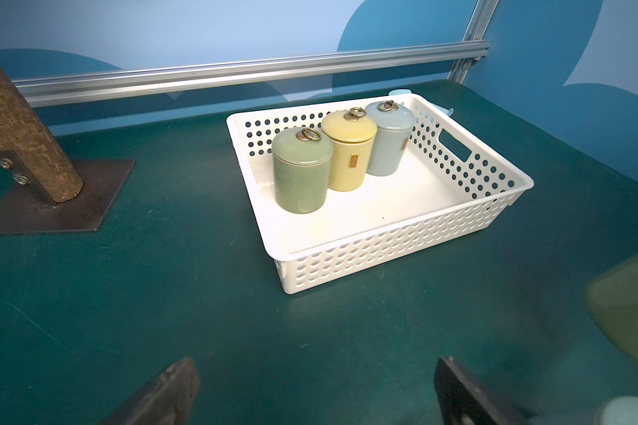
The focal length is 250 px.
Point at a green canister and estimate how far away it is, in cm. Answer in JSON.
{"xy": [303, 149], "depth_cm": 29.9}
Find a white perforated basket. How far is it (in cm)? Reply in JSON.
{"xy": [349, 242], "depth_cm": 24.0}
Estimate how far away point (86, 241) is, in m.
0.30
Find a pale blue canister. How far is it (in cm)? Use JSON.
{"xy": [394, 118], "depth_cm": 35.7}
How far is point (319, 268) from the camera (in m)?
0.26
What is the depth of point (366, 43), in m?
0.58
